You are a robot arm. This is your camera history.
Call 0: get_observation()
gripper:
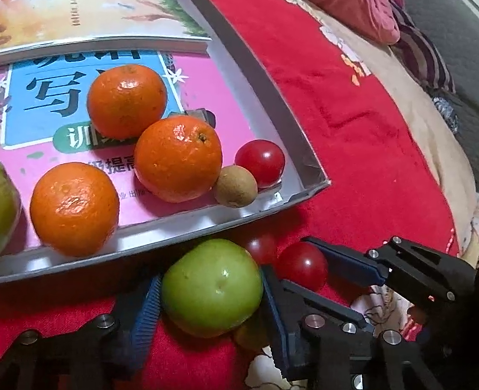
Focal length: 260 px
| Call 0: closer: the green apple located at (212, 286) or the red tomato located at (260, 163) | green apple |
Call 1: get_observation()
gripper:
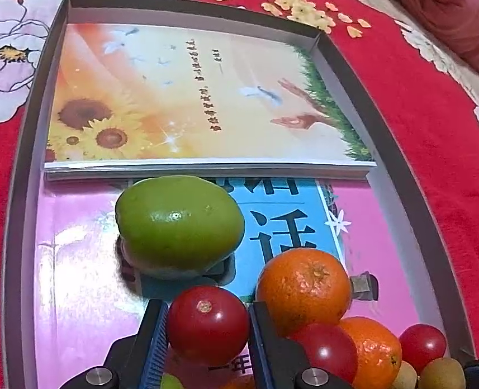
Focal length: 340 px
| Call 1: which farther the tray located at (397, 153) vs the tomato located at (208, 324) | tray |
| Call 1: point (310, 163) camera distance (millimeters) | 205 |
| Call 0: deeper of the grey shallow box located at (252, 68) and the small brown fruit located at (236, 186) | grey shallow box |
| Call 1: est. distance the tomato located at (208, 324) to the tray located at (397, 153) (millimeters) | 186 |
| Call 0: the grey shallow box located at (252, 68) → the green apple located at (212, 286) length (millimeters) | 166 |
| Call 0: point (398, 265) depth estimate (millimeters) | 140 |
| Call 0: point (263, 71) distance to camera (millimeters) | 182 |
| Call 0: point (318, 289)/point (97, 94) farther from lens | point (318, 289) |
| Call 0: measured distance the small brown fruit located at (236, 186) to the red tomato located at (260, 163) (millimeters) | 22 |
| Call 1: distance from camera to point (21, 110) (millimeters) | 173 |
